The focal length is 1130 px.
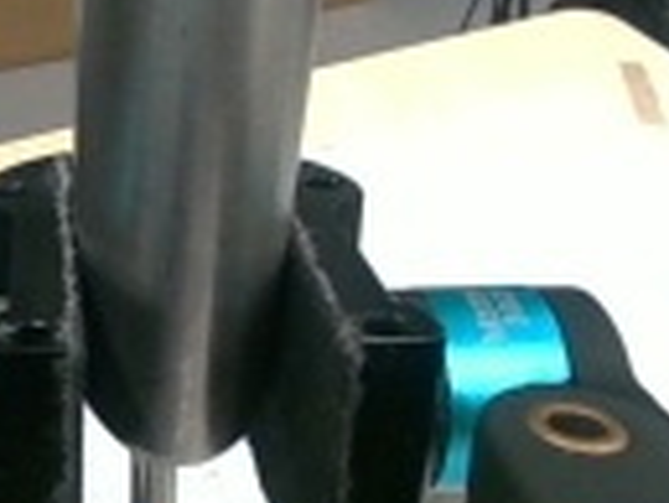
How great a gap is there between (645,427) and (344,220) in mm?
31

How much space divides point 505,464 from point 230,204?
2.6cm

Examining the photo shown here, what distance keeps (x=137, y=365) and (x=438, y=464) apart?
24 millimetres

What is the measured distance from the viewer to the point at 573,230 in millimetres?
530

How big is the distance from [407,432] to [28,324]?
2.7 centimetres

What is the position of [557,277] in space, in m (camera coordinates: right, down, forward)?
(0.087, 0.010, 0.504)

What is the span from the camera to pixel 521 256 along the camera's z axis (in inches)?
20.21

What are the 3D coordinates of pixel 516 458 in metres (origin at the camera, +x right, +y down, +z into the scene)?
(0.010, 0.012, 0.070)

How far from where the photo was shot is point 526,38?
2.259ft

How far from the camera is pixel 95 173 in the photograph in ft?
0.273

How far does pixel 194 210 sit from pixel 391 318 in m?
0.016

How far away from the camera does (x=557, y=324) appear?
88mm

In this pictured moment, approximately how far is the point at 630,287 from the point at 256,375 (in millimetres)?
424

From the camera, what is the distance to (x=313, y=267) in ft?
0.288

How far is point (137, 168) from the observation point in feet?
0.265

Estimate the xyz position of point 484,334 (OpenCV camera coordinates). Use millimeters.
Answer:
(10, 6, 86)

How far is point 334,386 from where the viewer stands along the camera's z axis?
83 mm

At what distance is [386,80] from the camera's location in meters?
0.642
